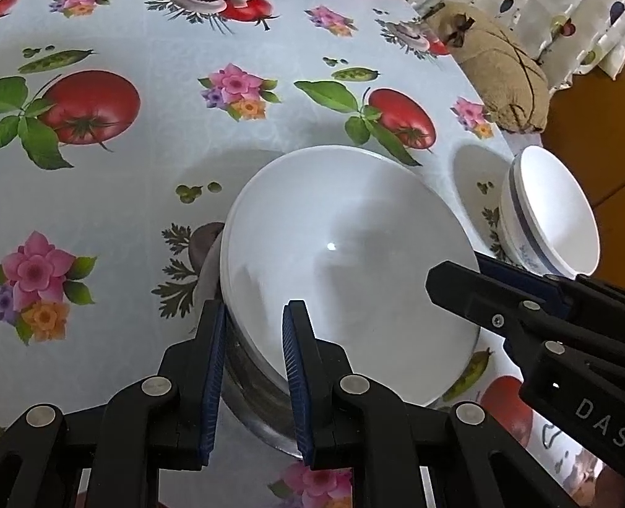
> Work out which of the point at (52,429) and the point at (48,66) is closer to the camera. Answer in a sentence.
Looking at the point at (52,429) and the point at (48,66), what sits nearer the lens is the point at (52,429).
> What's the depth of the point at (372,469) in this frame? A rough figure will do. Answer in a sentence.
The depth of the point at (372,469) is 59 millimeters.
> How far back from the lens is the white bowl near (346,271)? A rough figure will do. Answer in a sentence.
The white bowl near (346,271) is at a depth of 188 millimeters.
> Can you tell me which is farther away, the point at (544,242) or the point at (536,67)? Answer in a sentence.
Checking the point at (544,242) against the point at (536,67), the farther from the camera turns out to be the point at (536,67).
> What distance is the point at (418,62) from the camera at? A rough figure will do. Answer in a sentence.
In this image, the depth of the point at (418,62) is roughly 363 millimeters.
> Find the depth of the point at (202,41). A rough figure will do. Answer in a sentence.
The point at (202,41) appears at a camera distance of 254 millimeters.
